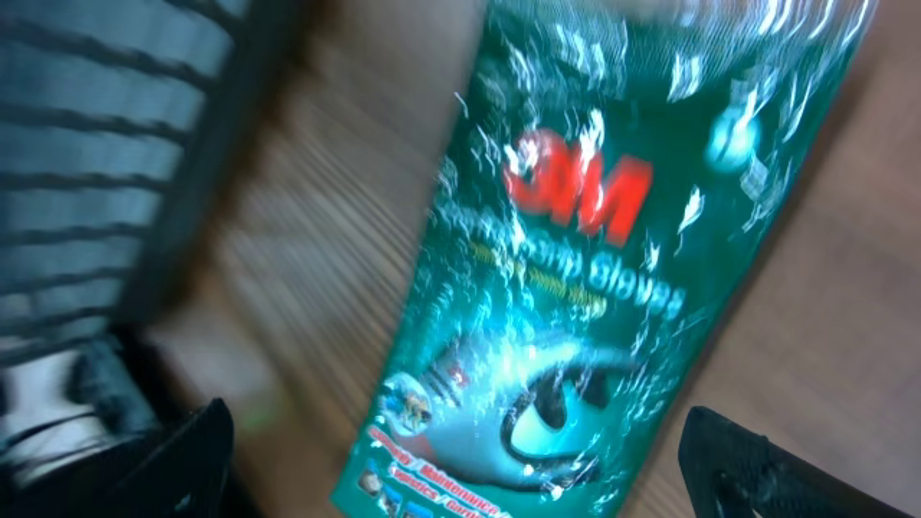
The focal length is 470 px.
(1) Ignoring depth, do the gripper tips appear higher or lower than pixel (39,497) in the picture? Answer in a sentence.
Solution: In the picture, the gripper tips appear higher than pixel (39,497).
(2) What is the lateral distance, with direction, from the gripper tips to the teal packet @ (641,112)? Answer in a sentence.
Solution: The TCP must translate sideways to align with the teal packet @ (641,112), by 7.2 centimetres to the right.
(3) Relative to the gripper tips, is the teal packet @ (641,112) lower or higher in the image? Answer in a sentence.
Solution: In the image, the teal packet @ (641,112) appears higher than the gripper tips.
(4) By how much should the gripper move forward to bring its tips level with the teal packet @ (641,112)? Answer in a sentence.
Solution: The gripper's remaining advance to be level with the teal packet @ (641,112) is 11.8 centimetres.
